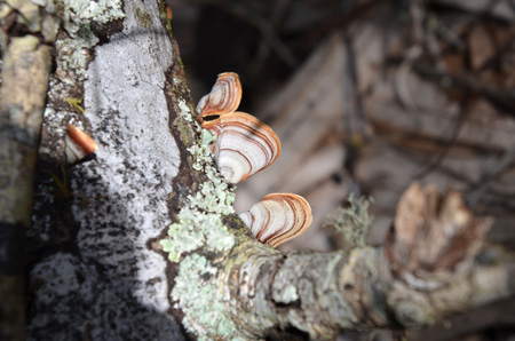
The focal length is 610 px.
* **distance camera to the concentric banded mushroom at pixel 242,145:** 0.17 m
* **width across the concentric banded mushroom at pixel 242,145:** 0.02 m
